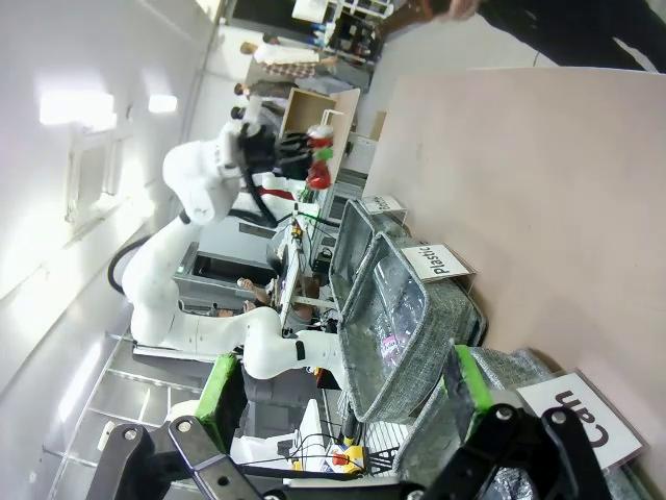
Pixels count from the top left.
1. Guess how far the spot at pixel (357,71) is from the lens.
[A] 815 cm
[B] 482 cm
B
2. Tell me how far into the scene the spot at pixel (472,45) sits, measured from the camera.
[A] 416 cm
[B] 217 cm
B
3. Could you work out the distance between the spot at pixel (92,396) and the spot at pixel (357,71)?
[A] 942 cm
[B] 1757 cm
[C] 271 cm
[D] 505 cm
D
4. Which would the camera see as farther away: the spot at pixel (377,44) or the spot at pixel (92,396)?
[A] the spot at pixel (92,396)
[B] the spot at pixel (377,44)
B
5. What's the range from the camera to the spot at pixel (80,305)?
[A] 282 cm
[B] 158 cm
A
